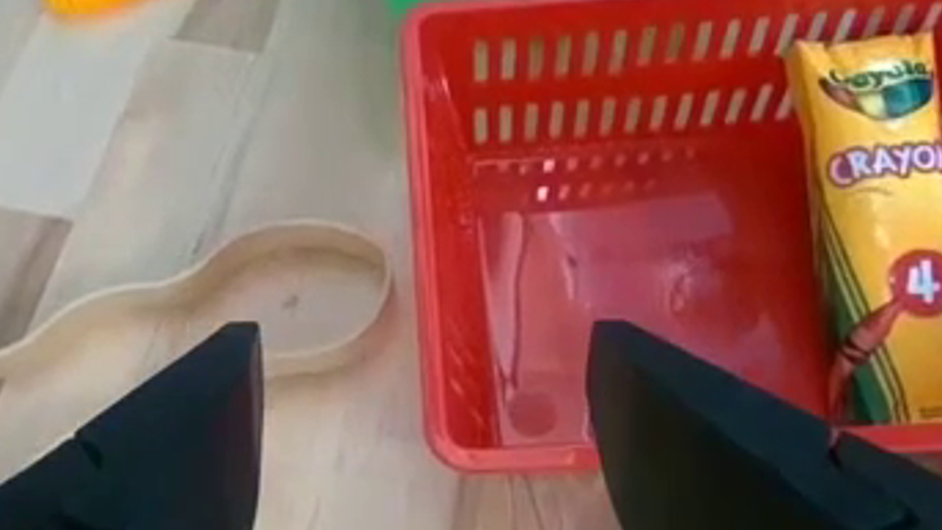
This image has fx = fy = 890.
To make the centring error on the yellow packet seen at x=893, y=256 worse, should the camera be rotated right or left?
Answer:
Left.
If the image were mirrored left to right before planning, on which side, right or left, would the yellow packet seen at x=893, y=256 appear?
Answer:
Left.
